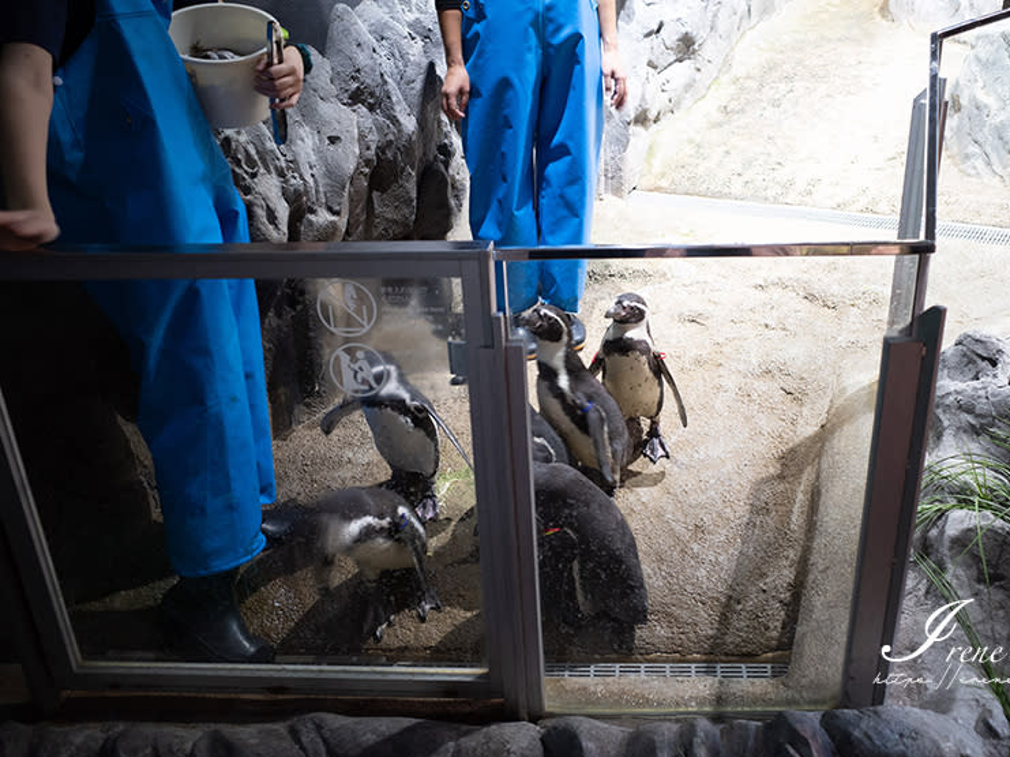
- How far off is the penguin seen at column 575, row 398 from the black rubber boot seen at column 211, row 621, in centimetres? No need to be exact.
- 99 centimetres.
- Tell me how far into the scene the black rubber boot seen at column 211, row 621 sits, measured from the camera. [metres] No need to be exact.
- 2.44 metres.
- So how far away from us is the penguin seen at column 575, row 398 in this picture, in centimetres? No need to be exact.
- 231 centimetres.
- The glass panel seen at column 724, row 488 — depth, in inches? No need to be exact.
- 91 inches.
